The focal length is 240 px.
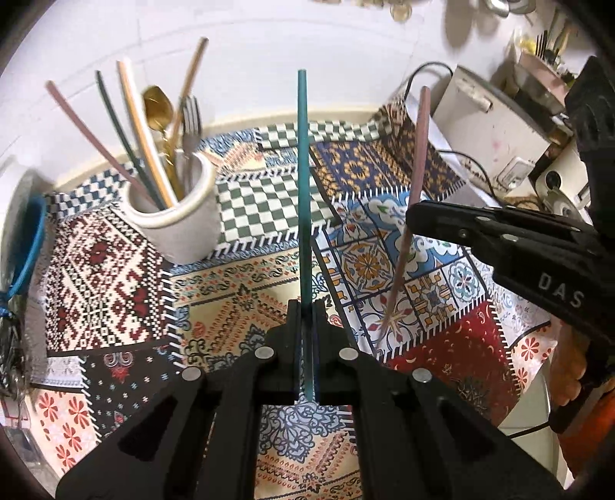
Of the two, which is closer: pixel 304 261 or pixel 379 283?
pixel 304 261

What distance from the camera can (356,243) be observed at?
10.88 inches

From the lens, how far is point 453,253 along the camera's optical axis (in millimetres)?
294

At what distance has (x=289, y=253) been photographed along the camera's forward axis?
261mm

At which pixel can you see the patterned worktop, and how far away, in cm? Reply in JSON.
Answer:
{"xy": [116, 292], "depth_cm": 20.3}

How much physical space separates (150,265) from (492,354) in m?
0.450

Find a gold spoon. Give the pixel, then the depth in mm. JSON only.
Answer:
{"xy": [158, 105], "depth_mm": 157}

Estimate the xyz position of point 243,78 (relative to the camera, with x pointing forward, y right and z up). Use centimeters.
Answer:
(26.8, -9.3, 24.4)

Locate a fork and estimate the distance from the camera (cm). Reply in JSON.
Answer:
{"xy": [190, 115], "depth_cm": 17.7}

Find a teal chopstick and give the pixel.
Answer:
(301, 173)

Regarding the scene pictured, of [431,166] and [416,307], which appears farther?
[431,166]

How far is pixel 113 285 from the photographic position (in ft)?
0.674

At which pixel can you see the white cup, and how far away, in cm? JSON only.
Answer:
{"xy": [180, 226], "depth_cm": 17.8}

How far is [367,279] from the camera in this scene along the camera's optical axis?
0.846ft

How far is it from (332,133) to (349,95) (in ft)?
0.270

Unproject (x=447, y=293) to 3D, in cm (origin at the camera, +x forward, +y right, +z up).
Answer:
(26.2, 18.0, -5.8)

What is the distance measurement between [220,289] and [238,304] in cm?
2.5

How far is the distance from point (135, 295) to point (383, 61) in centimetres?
50.7

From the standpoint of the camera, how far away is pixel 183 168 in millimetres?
202

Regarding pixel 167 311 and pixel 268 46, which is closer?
pixel 167 311

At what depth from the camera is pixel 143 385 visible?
0.163 m

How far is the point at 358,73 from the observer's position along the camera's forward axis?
31.9 cm
